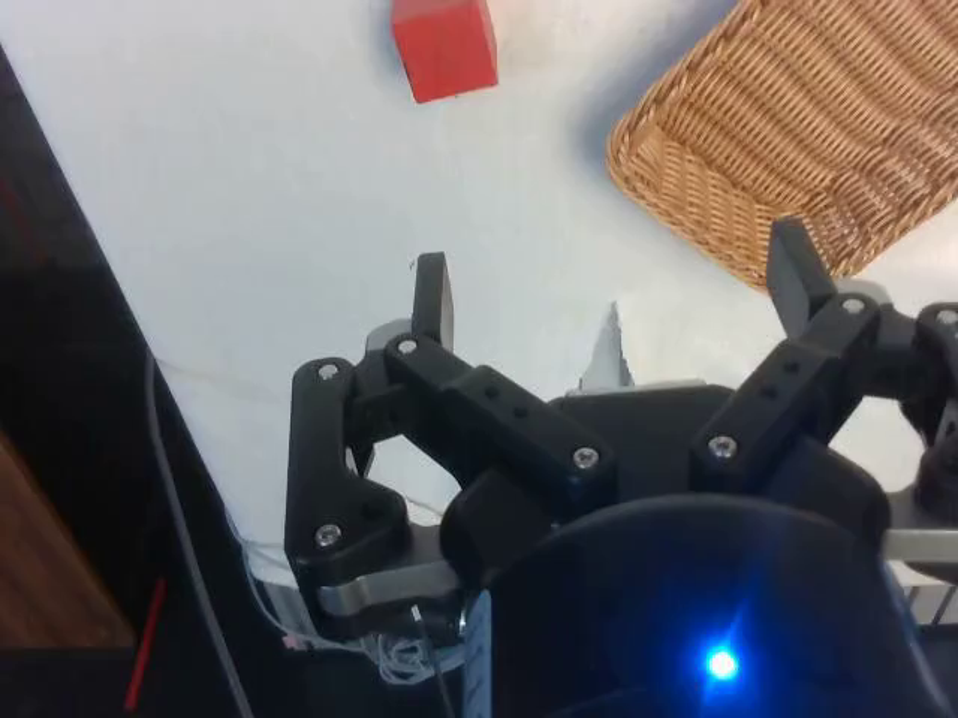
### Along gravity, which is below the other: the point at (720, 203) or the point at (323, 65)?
the point at (323, 65)

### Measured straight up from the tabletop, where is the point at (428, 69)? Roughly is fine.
around 50 mm

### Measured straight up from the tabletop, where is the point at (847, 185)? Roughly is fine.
around 18 mm

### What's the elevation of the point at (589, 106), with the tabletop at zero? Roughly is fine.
around 0 mm

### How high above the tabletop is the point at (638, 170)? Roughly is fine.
around 56 mm

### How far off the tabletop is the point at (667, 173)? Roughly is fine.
around 39 mm

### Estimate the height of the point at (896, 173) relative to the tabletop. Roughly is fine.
around 31 mm

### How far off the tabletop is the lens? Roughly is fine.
around 531 mm

